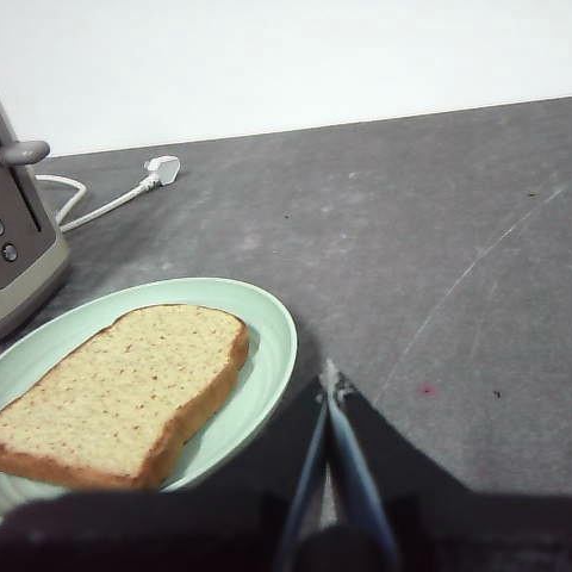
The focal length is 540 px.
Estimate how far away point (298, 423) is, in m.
0.102
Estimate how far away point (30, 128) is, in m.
0.801
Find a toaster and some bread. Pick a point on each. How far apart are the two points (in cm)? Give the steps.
Toaster: pixel (4, 261), depth ≈ 39.0 cm
Bread: pixel (107, 420), depth ≈ 28.4 cm
Offset across the image ≈ 14.8 cm
Depth offset = 39.0 - 28.4 = 10.6 cm
Distance = √(offset across the image² + depth offset²) = √(14.8² + 10.6²) = 18.2 cm
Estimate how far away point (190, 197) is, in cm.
61.1
